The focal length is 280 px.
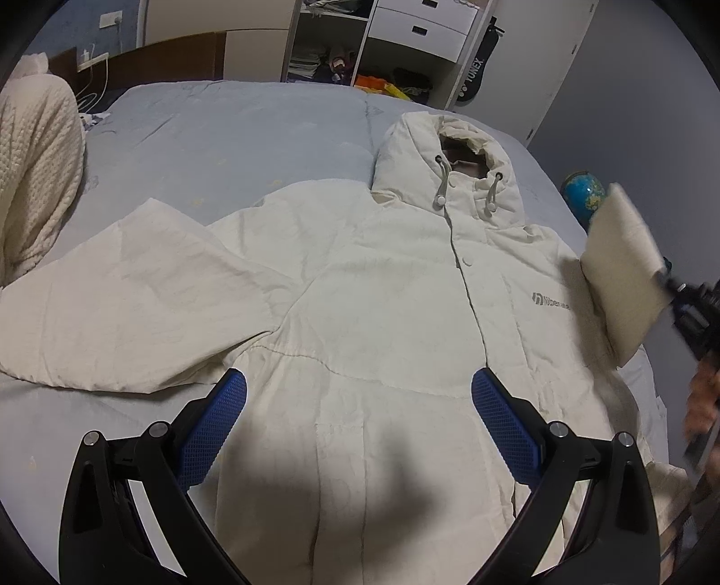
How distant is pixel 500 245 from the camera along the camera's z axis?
34.4cm

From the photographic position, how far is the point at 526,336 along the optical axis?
10.62 inches

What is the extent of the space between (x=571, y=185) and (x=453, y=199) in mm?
1356

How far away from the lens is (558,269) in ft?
1.169

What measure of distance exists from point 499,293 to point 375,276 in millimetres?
153

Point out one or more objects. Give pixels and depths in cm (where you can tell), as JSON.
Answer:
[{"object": "coat", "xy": [360, 315], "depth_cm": 23.7}, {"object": "globe", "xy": [584, 198], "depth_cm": 104.4}, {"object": "lifted sleeve", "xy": [626, 270]}, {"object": "bed", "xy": [225, 135], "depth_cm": 42.4}, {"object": "knit blanket", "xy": [31, 180]}]

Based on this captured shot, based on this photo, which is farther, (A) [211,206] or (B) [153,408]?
(A) [211,206]

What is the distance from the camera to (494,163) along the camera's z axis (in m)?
0.345

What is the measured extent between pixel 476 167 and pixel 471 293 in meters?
0.226

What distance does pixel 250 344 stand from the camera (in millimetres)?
182

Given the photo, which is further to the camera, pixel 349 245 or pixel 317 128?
pixel 317 128

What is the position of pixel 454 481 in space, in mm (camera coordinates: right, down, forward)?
(68, 137, 157)

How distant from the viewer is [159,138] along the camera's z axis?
1.301 feet

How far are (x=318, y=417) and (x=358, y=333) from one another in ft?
0.262

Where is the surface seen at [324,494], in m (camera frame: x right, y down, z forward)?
(-0.022, 0.123, 0.135)

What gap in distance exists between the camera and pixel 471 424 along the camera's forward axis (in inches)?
7.84

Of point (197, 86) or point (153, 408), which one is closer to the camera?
point (153, 408)

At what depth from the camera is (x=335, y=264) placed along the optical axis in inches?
10.10
